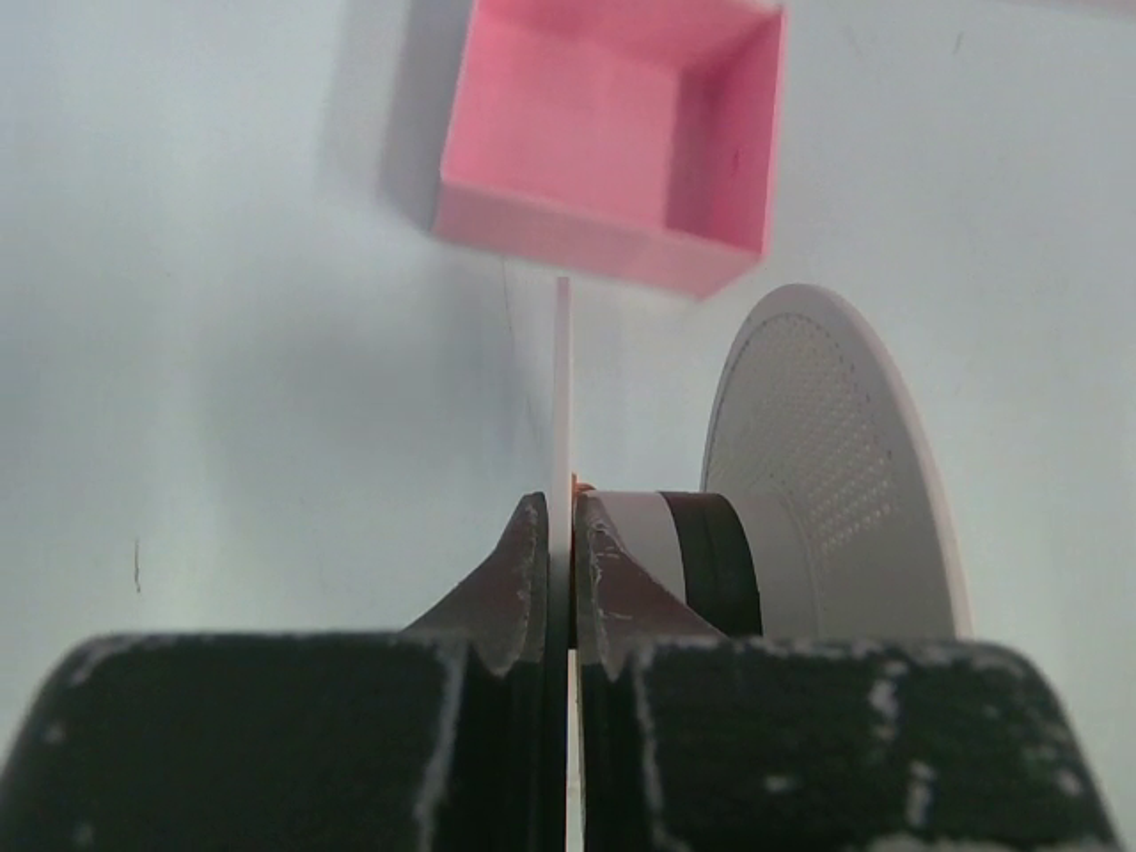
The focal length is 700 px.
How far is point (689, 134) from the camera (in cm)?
43.3
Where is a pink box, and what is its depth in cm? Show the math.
Pixel: (613, 123)
Edge pixels: (451, 117), (772, 155)
Apparent span = √((772 - 451)² + (155 - 117)²) = 323 px
Physical span ≈ 18.1 cm
Distance = focal length · physical span / apparent span = 700 · 18.1 / 323 = 39.2 cm
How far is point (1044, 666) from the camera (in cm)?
45.1
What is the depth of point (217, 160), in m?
0.363
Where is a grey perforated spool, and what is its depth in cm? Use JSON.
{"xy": [813, 425], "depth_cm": 14.8}
